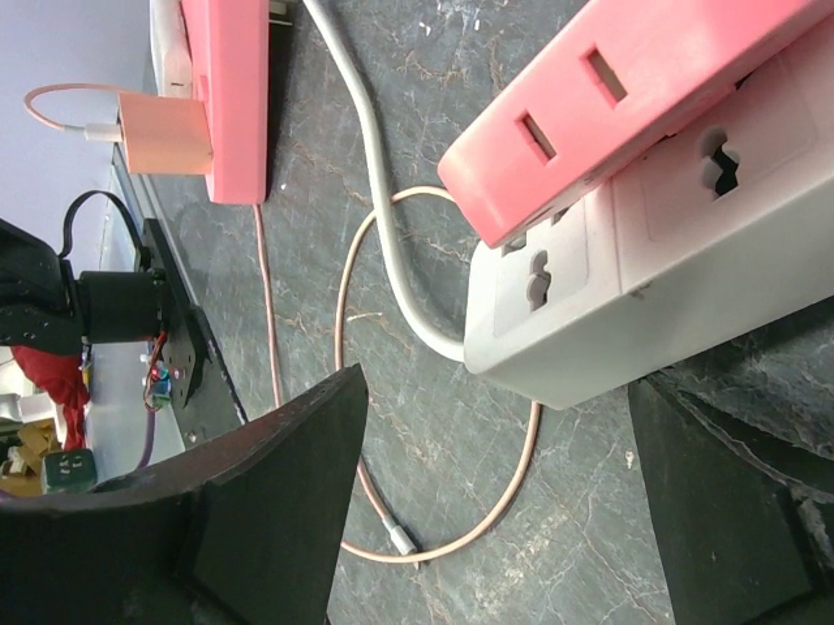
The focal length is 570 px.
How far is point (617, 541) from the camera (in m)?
0.172
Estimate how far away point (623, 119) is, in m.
0.084
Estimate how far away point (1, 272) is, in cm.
39.3
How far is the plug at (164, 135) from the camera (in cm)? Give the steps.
Real size: about 4.3 cm
Edge pixels: (164, 97), (164, 173)
Size in pixels = 173 - 97 = 76 px
Distance from the camera = focal length * real size / size in pixels = 570 * 4.3 / 76 = 32.2 cm
